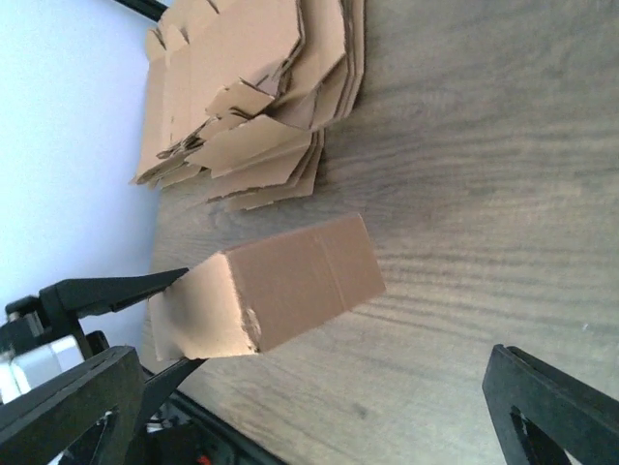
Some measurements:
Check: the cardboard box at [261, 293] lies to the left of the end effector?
yes
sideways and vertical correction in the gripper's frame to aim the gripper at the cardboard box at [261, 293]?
left: 1.0 inches, down: 1.2 inches
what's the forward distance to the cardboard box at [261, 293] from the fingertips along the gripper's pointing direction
around 3.1 inches
